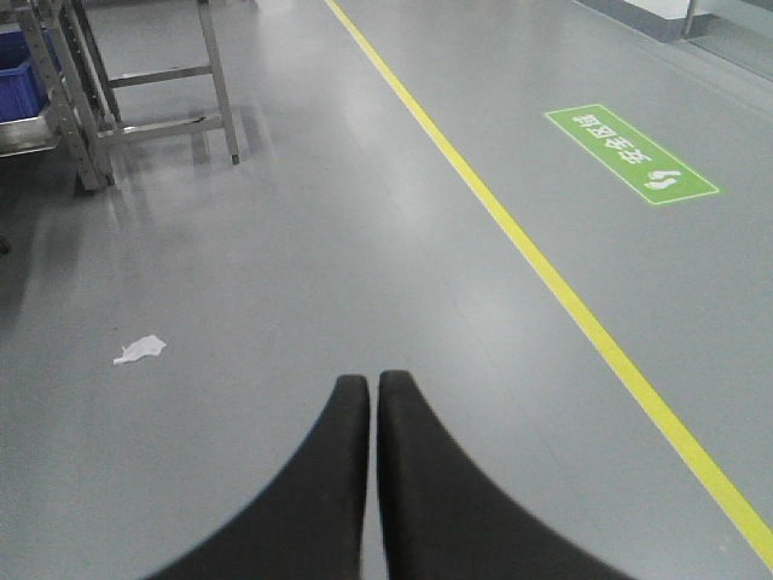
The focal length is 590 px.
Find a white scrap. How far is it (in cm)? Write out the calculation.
Position in the image: (140, 351)
Edge pixels: (121, 353), (164, 343)
Size in pixels = √((164 − 121)² + (353 − 343)²) = 44 px
Physical size ≈ 10.8 cm
Distance from the camera = focal length × physical size / size in pixels = 590 × 10.8 / 44 = 144.8 cm
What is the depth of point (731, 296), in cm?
160.5
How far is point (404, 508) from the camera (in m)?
0.075
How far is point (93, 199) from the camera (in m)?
2.136
